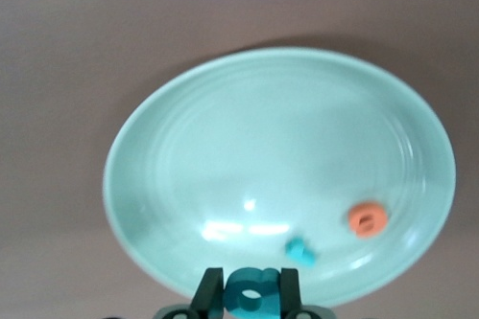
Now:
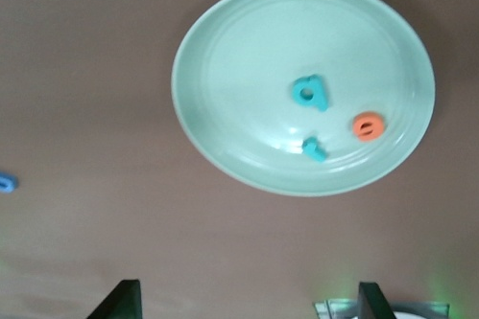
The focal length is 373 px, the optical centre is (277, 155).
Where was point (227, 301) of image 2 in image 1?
out of view
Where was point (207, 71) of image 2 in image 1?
[154, 170]
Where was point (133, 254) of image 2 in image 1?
out of view
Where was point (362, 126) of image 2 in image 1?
[361, 221]
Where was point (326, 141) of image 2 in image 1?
[315, 240]
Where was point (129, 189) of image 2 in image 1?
[59, 318]
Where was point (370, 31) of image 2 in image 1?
[365, 106]
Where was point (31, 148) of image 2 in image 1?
out of view
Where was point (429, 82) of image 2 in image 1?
[446, 165]
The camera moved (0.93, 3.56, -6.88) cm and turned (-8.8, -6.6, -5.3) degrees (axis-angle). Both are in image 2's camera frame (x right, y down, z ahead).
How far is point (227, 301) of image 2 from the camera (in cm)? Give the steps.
Match in image 1: out of view, so can't triangulate
Estimated depth ≈ 61.0 cm
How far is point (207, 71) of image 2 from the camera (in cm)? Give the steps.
Match in image 1: (154, 170)
Lens distortion: small
Without the rotation = (154, 170) rotated by (8.8, 6.6, 5.3) degrees = (201, 104)
Parallax in y = 104 − 71 = 33 px
Pixels from centre = 104 − 155 = -51 px
Depth = (focal length × move down − pixels from centre × move ahead) ÷ parallax = (373 × 3.56 − (-51) × (-6.88)) ÷ 33 = (1327.88 − 350.88) ÷ 33 = 977 ÷ 33 = 29.6 cm
